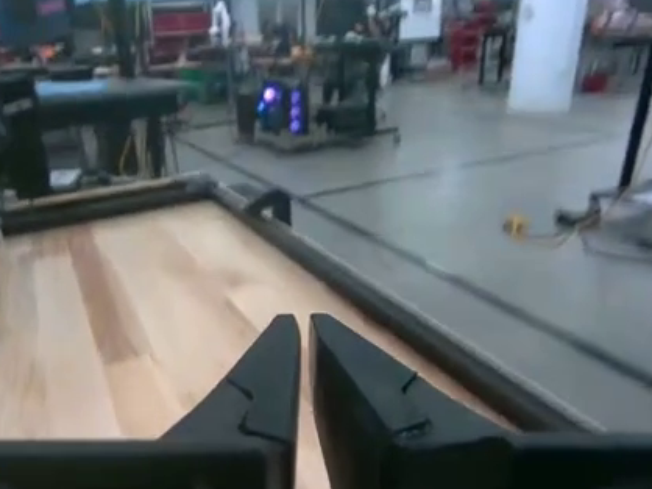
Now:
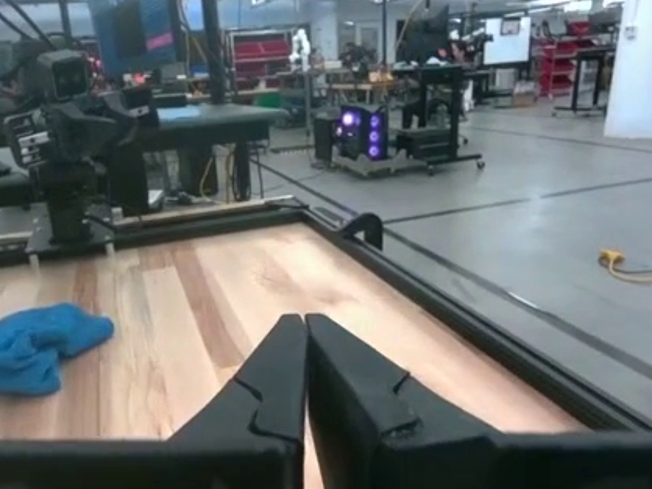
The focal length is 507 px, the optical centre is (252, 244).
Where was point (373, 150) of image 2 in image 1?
[295, 125]
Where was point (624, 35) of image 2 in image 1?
[523, 14]
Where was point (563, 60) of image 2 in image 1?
[471, 36]
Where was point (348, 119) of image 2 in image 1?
[269, 94]
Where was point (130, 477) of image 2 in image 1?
on the gripper
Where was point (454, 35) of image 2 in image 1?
[371, 10]
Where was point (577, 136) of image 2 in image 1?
[484, 110]
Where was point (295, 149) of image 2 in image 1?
[218, 124]
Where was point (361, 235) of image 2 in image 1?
[269, 212]
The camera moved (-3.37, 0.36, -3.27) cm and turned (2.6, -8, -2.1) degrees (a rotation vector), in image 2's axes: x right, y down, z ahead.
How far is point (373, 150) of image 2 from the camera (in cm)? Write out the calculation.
Same point in image 1: (295, 125)
Lens distortion: small
With the camera's turn undone = (295, 125) rotated by (-2.6, 8, 2.1) degrees = (371, 150)
Parallax in x = 371 - 373 = -2 px, too small to triangulate
Estimated depth ≈ 478.8 cm
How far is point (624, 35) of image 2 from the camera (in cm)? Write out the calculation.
Same point in image 1: (523, 14)
Lens distortion: small
With the camera's turn undone = (523, 14) rotated by (-2.6, 8, 2.1) degrees = (624, 34)
Parallax in y = 34 - 35 = -1 px, too small to triangulate
Estimated depth ≈ 484.2 cm
